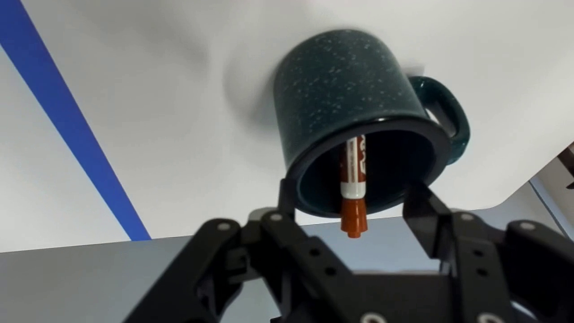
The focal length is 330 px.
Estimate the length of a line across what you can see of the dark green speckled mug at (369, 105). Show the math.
Real size ~ 12.3 cm
Edge pixels: (358, 31), (386, 208)
Size in pixels = sqrt((386 - 358)**2 + (208 - 31)**2) = 179 px
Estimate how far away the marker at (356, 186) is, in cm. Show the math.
Real size ~ 1.7 cm
Edge pixels: (340, 187), (365, 186)
Size in pixels = sqrt((365 - 340)**2 + (187 - 186)**2) = 25 px
Distance from the camera = focal length * real size / size in pixels = 330 * 1.7 / 25 = 22.4 cm
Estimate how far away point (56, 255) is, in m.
1.051
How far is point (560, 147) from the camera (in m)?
0.381
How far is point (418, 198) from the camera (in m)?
0.149
